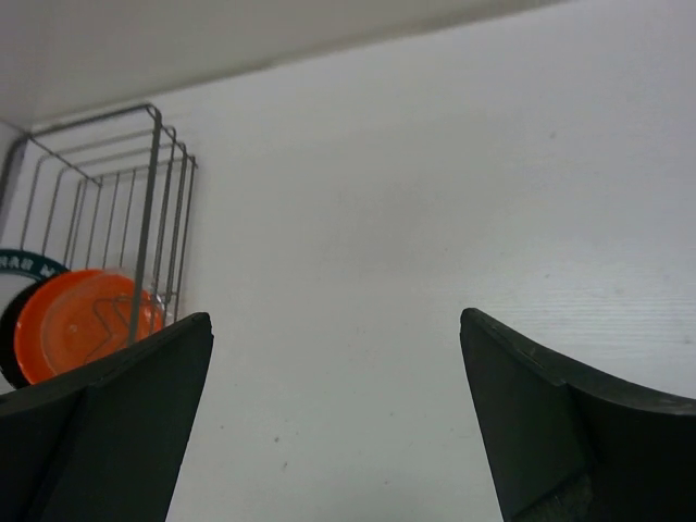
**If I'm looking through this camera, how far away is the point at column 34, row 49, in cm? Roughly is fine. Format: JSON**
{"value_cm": 59}

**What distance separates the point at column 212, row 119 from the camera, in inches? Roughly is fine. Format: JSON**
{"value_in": 24}

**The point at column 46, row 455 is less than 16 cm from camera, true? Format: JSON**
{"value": true}

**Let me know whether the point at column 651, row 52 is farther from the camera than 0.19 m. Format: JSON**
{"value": true}

